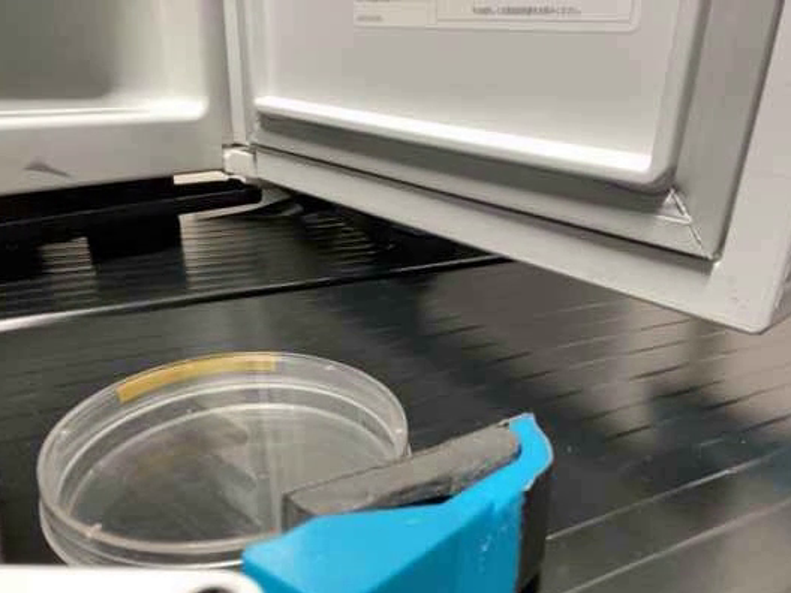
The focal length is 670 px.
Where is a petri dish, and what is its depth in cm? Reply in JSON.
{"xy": [170, 470], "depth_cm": 19.4}
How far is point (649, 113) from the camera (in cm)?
22.0
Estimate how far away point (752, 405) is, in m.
0.256
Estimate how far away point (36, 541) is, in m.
0.173
